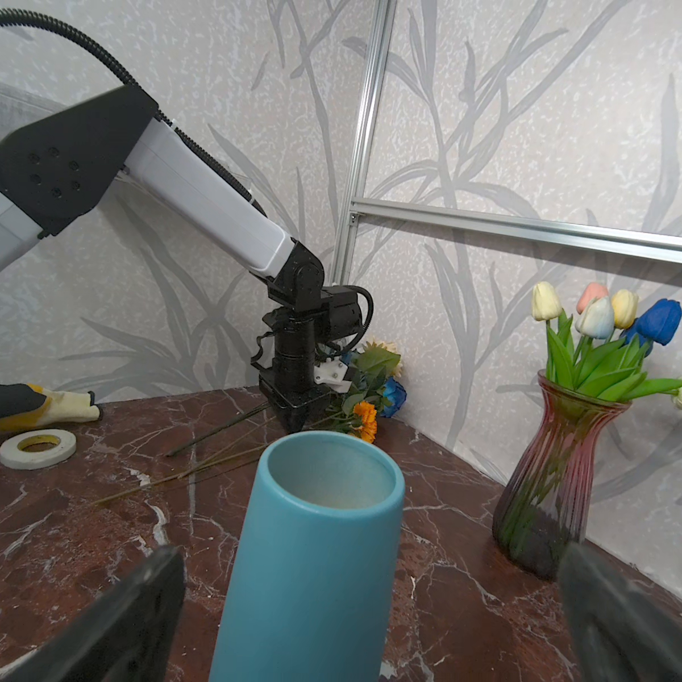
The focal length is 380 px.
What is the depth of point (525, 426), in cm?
65.3
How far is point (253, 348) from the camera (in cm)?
87.2
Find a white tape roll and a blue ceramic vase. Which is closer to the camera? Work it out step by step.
White tape roll: at (16, 458), depth ≈ 45.0 cm
Blue ceramic vase: at (304, 623), depth ≈ 15.7 cm
Depths: 15.7 < 45.0
Closer to the camera: blue ceramic vase
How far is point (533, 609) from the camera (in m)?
0.412
